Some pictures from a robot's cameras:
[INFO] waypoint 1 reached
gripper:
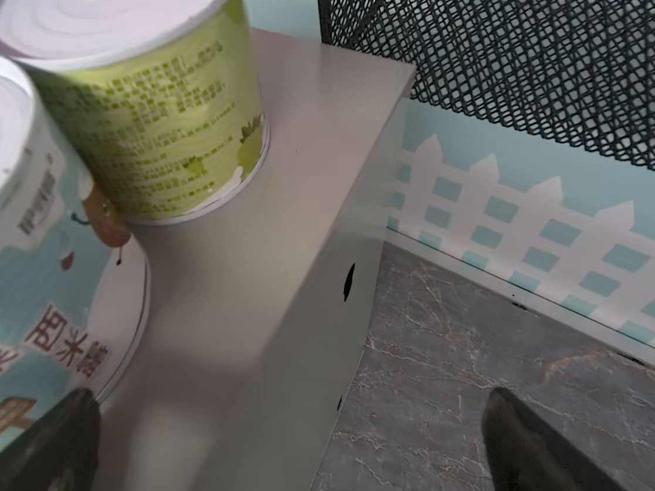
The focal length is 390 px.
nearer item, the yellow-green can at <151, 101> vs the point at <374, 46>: The yellow-green can at <151, 101>.
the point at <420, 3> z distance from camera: 0.156 metres.
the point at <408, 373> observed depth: 0.462 metres.
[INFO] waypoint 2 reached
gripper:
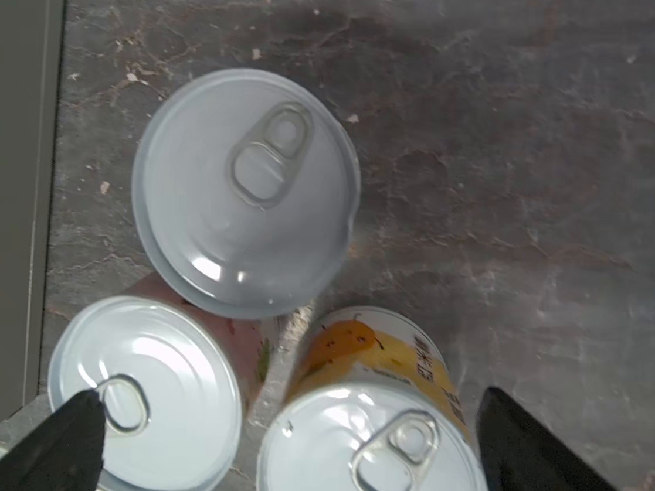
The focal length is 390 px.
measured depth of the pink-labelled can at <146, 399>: 0.143 metres.
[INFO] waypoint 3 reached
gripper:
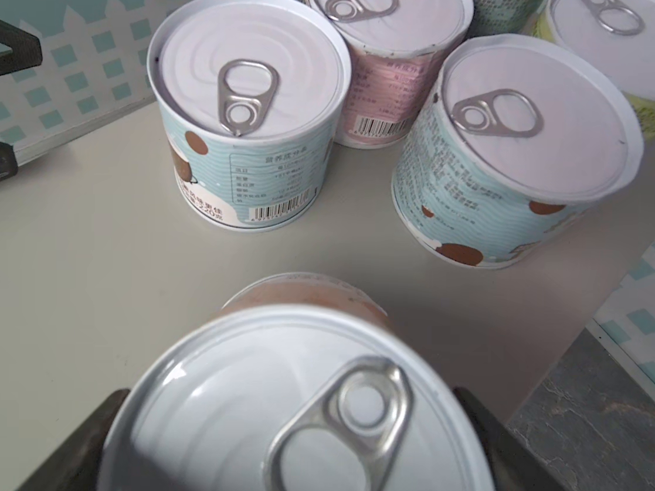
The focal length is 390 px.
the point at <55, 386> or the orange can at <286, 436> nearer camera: The orange can at <286, 436>.
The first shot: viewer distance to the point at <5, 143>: 0.067 metres.
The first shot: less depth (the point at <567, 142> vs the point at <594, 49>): The point at <594, 49>.
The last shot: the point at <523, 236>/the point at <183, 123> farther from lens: The point at <523, 236>.
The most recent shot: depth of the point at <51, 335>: 0.148 metres.
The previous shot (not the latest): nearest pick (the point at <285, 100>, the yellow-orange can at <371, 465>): The point at <285, 100>.
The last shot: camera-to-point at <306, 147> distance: 0.137 metres.
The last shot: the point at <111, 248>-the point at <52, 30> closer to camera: The point at <111, 248>.
